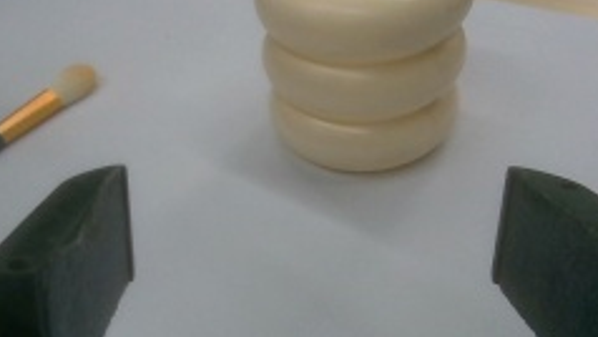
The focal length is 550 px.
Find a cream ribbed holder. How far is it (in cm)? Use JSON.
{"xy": [365, 44], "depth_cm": 23.3}
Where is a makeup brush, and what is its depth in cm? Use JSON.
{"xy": [76, 81], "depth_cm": 37.1}
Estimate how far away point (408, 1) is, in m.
0.227
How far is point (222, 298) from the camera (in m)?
0.239
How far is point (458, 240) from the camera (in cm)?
24.9
